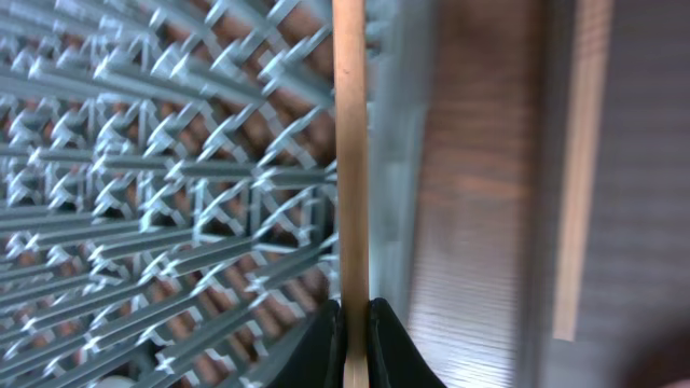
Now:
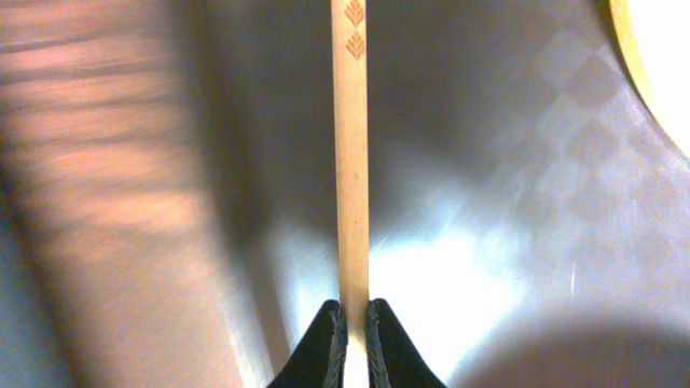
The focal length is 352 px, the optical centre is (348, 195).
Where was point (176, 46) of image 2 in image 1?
[529, 117]
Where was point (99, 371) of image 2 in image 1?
[421, 271]
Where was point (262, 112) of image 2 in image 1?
[566, 151]
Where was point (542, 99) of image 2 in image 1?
out of view
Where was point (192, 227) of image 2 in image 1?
[507, 201]
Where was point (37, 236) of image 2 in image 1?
[421, 191]
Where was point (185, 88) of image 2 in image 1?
[528, 135]
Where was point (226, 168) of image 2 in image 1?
[538, 174]
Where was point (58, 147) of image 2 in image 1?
[452, 151]
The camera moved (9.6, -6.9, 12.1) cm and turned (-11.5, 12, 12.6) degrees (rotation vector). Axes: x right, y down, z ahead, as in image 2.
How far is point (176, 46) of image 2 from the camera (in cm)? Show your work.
Match in image 1: (529, 117)
Lens distortion: small
Corrected for the turn = (529, 117) rotated by (11.5, -12, -12.6) degrees = (425, 17)
Parallax in x = 425 - 176 = 249 px
Pixels from centre = 425 - 348 = 77 px
Depth = (focal length × move right - pixels from centre × move ahead) / parallax = (352 × 9.6 - 77 × 12.1) / 249 = (3379.2 - 931.7) / 249 = 2447.5 / 249 = 9.8 cm
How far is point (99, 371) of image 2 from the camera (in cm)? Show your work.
Match in image 1: (421, 271)
Lens distortion: small
Corrected for the turn = (421, 271) rotated by (11.5, -12, -12.6) degrees = (352, 190)
Parallax in x = 352 - 99 = 253 px
Pixels from centre = 352 - 348 = 4 px
Depth = (focal length × move right - pixels from centre × move ahead) / parallax = (352 × 9.6 - 4 × 12.1) / 253 = (3379.2 - 48.4) / 253 = 3330.8 / 253 = 13.2 cm
